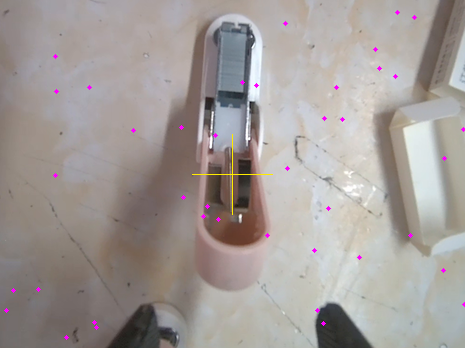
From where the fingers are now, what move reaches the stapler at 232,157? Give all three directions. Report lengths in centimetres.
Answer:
Head 0.1 centimeters to the left, 2.2 centimeters up and 5.5 centimeters forward.
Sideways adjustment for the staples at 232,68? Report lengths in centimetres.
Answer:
It's 0.1 centimeters to the left.
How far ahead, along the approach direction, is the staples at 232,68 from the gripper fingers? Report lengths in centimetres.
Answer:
Around 8.2 centimeters to go.
